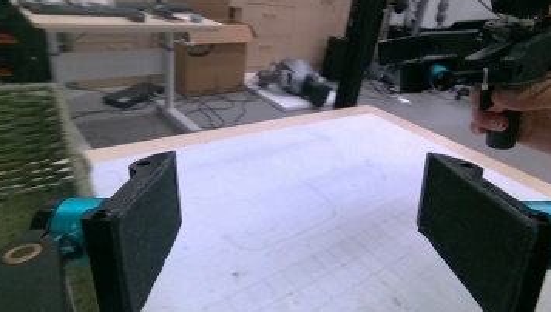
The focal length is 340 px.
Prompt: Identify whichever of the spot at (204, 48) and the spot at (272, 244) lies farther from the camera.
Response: Comparing the spot at (204, 48) with the spot at (272, 244), the object at greater depth is the spot at (204, 48).

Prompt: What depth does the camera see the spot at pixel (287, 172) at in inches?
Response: The spot at pixel (287, 172) has a depth from the camera of 18.7 inches.

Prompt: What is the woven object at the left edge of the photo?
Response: It appears to be a woven basket.

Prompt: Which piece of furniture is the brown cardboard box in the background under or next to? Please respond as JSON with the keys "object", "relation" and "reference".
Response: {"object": "brown cardboard box", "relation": "next to", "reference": "desk"}

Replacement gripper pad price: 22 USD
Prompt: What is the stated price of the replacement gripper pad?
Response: 22 USD

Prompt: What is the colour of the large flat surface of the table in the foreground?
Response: The surface of the table is white.

